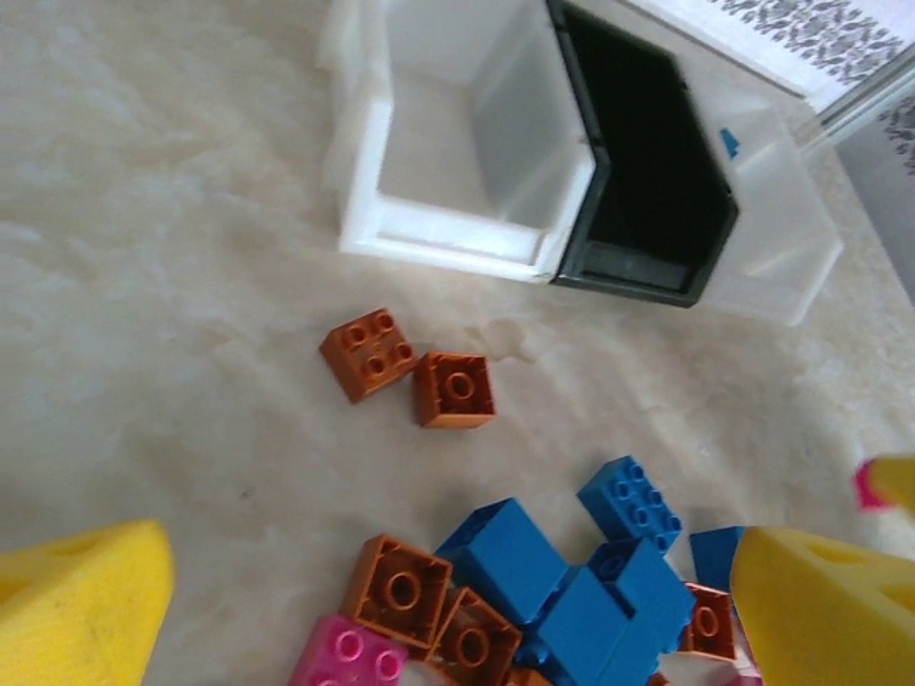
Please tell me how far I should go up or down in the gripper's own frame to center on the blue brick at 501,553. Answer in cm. down: 10.1 cm
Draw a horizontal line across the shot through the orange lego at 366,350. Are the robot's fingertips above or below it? below
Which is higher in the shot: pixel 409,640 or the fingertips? the fingertips
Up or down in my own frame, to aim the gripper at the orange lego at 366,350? down
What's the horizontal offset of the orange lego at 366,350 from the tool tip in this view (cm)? left: 3.8 cm
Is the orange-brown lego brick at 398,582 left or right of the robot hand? left
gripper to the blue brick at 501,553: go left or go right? right
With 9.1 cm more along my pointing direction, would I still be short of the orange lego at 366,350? yes
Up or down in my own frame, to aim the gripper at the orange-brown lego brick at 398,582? down
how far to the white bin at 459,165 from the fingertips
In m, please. about 0.302 m
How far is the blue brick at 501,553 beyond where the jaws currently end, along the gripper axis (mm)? about 97 mm
